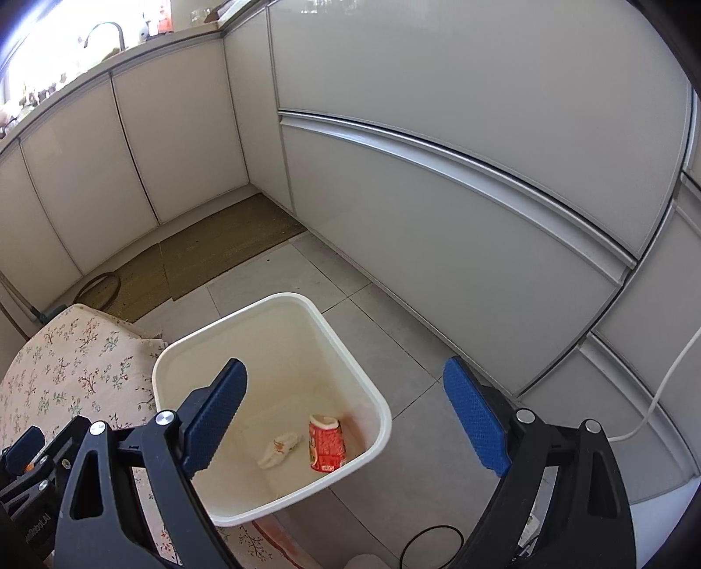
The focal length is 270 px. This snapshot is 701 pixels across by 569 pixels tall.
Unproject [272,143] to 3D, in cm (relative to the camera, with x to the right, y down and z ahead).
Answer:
(-20.2, -40.6, 65.2)

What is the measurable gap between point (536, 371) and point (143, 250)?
125.4 cm

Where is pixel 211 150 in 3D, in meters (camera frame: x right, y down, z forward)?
(-0.490, -0.509, 0.804)

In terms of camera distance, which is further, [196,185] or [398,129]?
[196,185]

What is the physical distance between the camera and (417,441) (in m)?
0.431

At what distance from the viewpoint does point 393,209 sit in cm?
42.5

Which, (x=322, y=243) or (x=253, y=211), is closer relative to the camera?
(x=322, y=243)

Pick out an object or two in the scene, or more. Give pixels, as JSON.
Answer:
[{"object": "sink faucet", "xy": [121, 36]}]

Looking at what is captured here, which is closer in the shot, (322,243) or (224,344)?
(224,344)

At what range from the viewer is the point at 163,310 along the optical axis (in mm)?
667

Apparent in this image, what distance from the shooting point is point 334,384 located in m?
0.365

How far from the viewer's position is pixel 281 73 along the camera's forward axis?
1.467 ft

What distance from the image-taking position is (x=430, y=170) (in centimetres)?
31.7

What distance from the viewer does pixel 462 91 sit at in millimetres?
219

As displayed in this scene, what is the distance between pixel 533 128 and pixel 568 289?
0.591 feet

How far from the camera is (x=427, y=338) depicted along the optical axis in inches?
22.86

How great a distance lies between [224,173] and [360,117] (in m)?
0.745

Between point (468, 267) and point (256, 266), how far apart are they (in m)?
0.604
